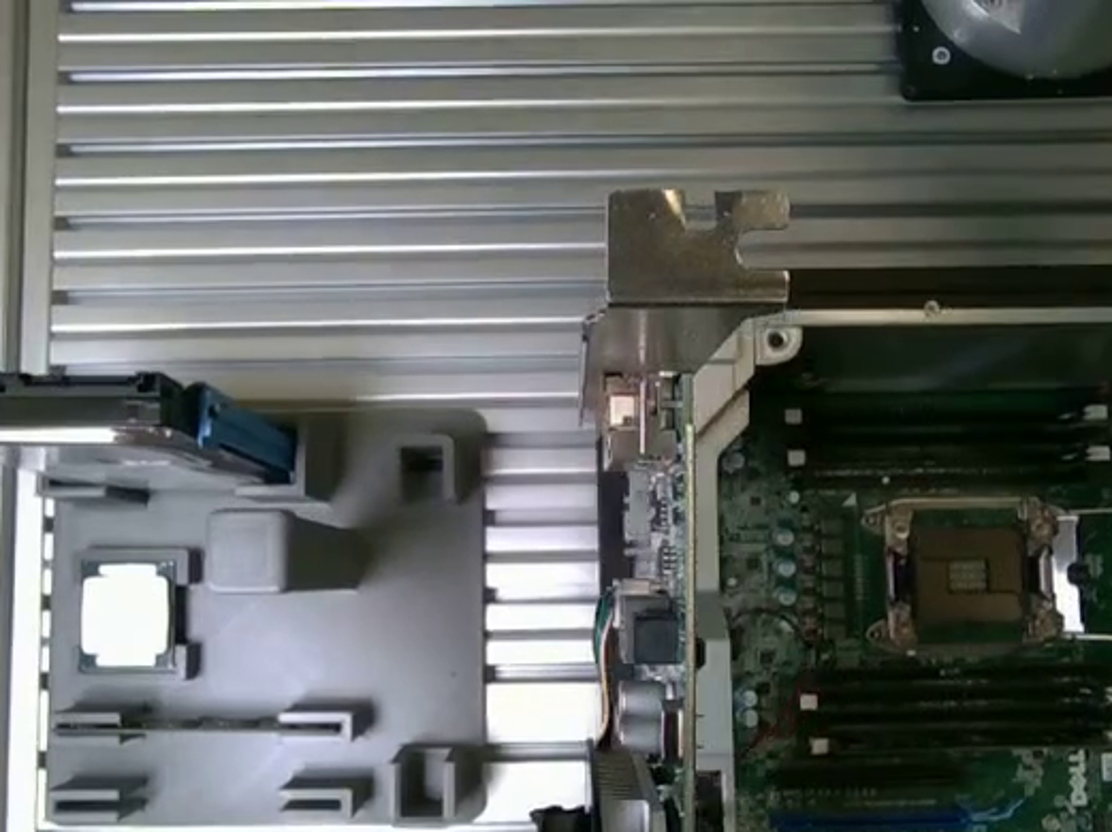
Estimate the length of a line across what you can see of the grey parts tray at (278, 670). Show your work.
Real span: about 21.8 cm
Edges: (52, 618), (481, 618)
Apparent span = 481 - 52 = 429 px
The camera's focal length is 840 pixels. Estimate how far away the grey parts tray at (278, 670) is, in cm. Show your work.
Depth = focal length * real span / apparent span = 840 * 21.8 / 429 = 42.7 cm
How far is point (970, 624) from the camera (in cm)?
40.9
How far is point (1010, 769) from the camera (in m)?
0.406
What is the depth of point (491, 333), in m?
0.442
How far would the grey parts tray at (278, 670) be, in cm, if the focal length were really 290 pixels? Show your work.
Depth = focal length * real span / apparent span = 290 * 21.8 / 429 = 14.7 cm
